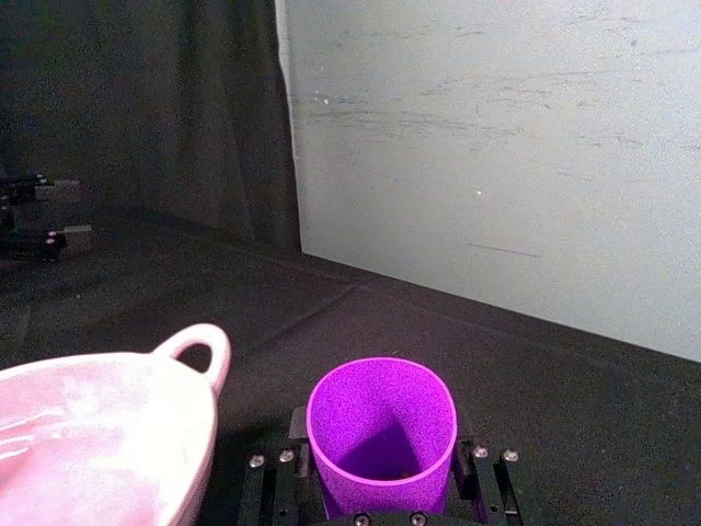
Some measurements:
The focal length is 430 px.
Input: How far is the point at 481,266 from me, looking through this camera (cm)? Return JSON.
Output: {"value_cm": 73.6}
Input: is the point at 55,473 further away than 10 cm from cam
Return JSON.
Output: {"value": true}
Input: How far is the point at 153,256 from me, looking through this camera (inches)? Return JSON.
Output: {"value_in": 22.0}
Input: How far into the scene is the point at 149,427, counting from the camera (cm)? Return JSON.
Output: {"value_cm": 23.5}
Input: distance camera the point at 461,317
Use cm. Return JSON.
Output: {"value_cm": 39.6}
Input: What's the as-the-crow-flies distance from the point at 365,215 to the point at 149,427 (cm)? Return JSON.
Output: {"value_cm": 66.2}
